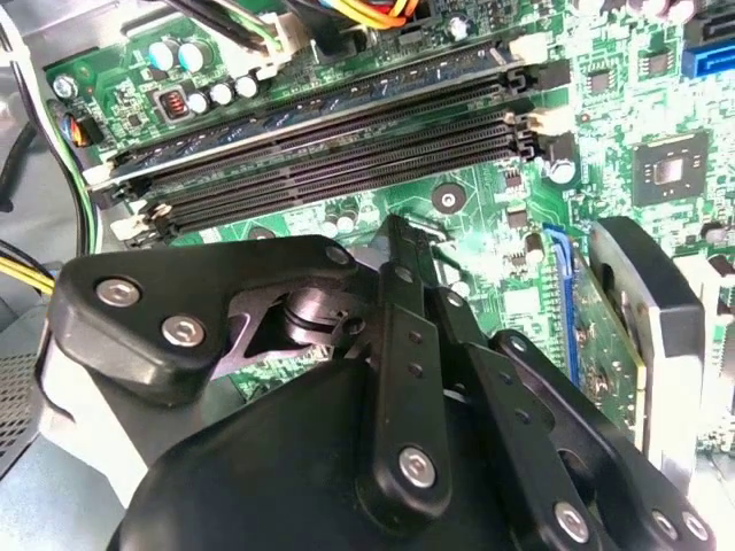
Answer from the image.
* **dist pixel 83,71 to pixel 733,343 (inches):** 10
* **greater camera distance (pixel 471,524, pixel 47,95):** pixel 47,95
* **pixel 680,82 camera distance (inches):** 5
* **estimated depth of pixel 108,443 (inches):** 3
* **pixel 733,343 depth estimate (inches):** 7
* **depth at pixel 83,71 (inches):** 6
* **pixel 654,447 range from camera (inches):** 5
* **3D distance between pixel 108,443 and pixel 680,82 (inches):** 7
